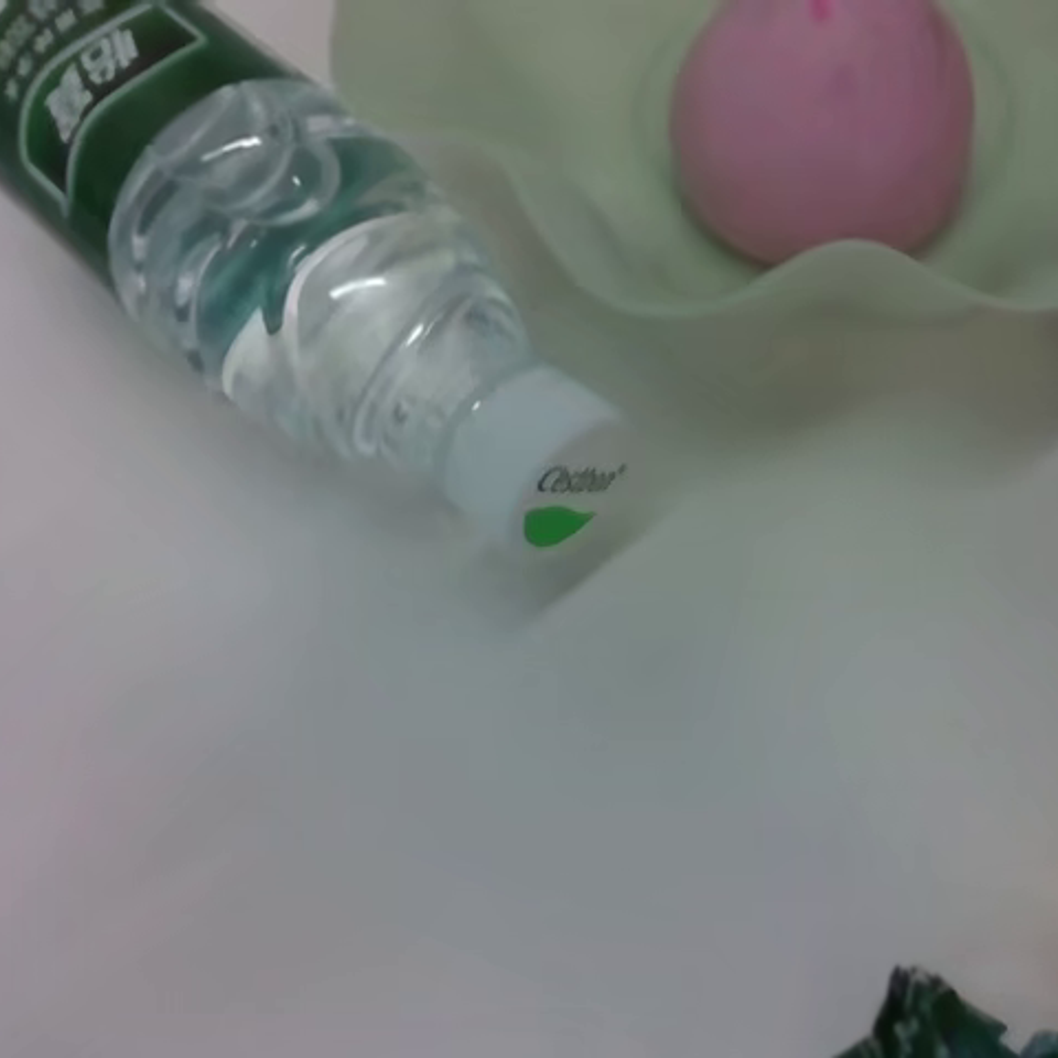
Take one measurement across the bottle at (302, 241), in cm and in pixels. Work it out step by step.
True size ≈ 5.5 cm
Opposite edges: (202, 373), (382, 139)
Size in the image = sqrt((382 - 202)^2 + (373 - 139)^2) = 295 px
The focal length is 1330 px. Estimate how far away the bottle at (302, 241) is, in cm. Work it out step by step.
Depth = focal length * true size / size in the image = 1330 * 5.5 / 295 = 24.8 cm
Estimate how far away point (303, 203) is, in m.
0.238
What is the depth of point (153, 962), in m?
0.223
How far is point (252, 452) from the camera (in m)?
0.277
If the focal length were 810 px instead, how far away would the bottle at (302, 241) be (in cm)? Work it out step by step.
Depth = focal length * true size / size in the image = 810 * 5.5 / 295 = 15.1 cm
